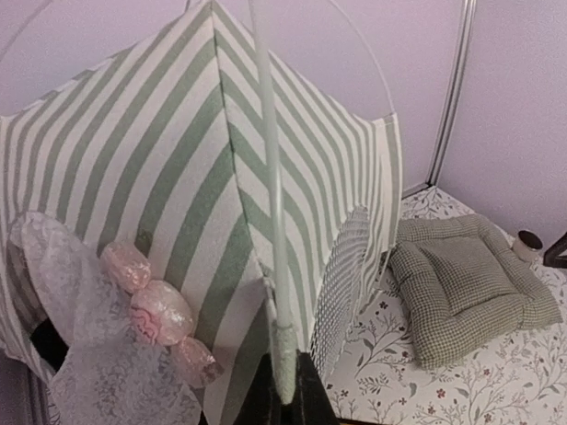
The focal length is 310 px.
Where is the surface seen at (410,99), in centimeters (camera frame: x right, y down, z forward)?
(32.4, -28.5, 71.8)

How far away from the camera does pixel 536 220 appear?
0.679 m

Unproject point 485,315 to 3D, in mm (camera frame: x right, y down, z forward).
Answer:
(351, 182, 450)

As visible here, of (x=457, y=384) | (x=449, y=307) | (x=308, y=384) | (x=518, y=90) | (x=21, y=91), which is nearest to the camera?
(x=308, y=384)

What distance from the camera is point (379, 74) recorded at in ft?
2.031

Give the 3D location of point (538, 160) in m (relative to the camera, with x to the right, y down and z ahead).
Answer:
(0.675, -0.134, 0.635)

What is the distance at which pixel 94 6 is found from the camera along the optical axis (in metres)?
0.291

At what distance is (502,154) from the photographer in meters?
0.731

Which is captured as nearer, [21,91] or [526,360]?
[21,91]

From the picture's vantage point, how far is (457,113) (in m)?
0.825

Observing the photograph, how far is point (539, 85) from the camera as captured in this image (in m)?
0.564

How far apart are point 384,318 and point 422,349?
102mm

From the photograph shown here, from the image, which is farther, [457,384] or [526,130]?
[526,130]

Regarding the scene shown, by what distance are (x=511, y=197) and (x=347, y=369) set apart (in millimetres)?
688

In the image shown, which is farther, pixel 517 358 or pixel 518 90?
pixel 518 90

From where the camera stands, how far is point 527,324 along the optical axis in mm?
454

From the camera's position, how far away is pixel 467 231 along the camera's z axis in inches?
25.80

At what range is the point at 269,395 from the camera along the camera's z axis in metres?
0.071

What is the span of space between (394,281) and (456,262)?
5.18 inches

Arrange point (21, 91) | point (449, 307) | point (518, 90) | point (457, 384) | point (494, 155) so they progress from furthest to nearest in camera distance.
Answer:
point (494, 155) > point (518, 90) > point (449, 307) > point (457, 384) > point (21, 91)

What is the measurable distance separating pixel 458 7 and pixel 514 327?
80.2 centimetres

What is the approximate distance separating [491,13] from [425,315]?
31.08 inches

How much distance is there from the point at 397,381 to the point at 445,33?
0.817 m
